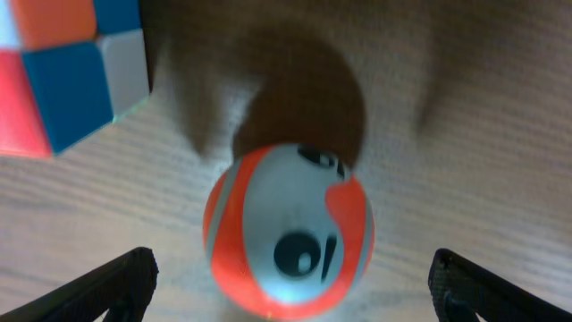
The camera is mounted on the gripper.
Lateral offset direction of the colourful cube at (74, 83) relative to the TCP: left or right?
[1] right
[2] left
[2]
